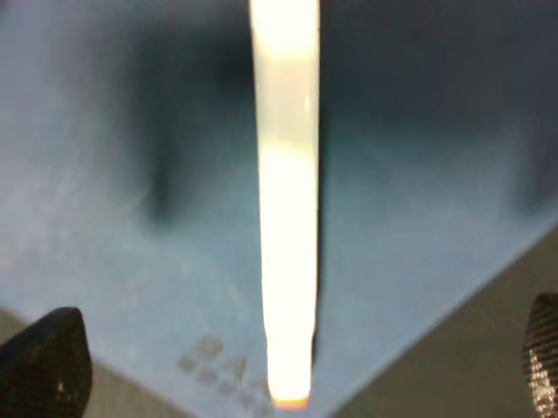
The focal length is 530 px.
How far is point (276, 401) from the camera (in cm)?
17.2
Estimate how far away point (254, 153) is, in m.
0.147
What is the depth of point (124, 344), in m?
0.109
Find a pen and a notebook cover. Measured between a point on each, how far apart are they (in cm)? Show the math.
Pen: pixel (288, 219), depth ≈ 14.7 cm
Notebook cover: pixel (132, 174), depth ≈ 14.9 cm
Offset across the image ≈ 4.6 cm
Depth offset = 14.9 - 14.7 = 0.2 cm
Straight-line distance = √(offset across the image² + depth offset²) = √(4.6² + 0.2²) = 4.6 cm
